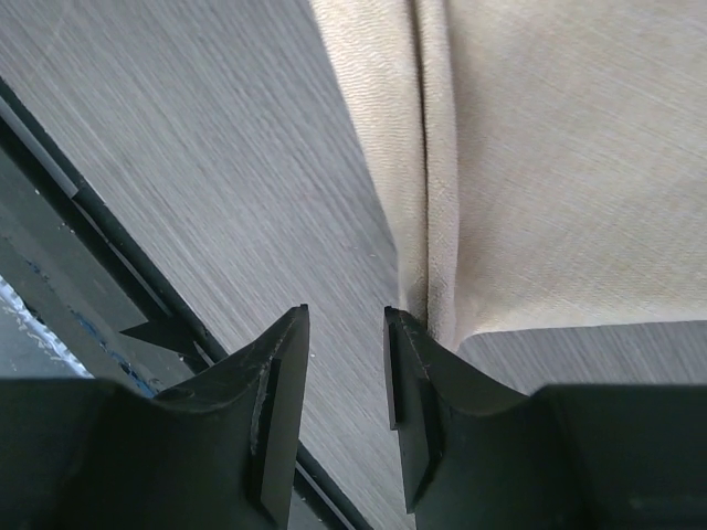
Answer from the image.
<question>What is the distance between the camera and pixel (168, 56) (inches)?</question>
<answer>It's 6.8 in away.</answer>
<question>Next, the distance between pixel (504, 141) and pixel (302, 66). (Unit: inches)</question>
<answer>~3.0 in</answer>
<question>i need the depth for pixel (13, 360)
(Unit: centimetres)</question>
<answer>Maybe 37.3 cm.</answer>
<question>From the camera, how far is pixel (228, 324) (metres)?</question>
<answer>Around 0.244 m.</answer>
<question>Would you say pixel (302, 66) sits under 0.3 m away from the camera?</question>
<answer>Yes.</answer>
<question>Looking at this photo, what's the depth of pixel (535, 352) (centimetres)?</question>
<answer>It's 17.6 cm away.</answer>
